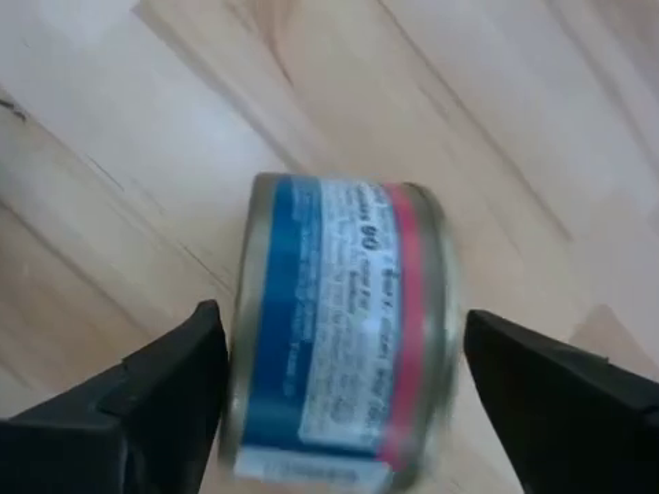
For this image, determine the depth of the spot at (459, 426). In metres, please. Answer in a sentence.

The spot at (459, 426) lies at roughly 0.186 m from the camera.

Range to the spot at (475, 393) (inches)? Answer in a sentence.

Relative to the camera, the spot at (475, 393) sits at a depth of 7.4 in.

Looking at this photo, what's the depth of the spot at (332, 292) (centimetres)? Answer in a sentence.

The range from the camera to the spot at (332, 292) is 8.6 cm.

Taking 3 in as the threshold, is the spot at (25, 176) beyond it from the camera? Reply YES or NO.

YES

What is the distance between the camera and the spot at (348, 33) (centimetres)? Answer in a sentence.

The spot at (348, 33) sits 17.2 cm from the camera.

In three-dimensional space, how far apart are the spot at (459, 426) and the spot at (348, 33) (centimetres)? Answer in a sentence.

As the crow flies, the spot at (459, 426) to the spot at (348, 33) is 16.3 cm.

